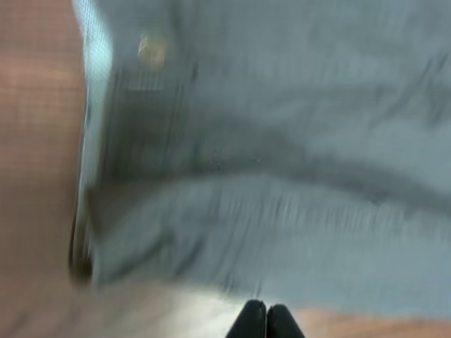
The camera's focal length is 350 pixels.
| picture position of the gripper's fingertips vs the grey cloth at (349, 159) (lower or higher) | lower |
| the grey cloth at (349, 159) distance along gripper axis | 16.3 centimeters |
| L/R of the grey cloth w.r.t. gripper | right |
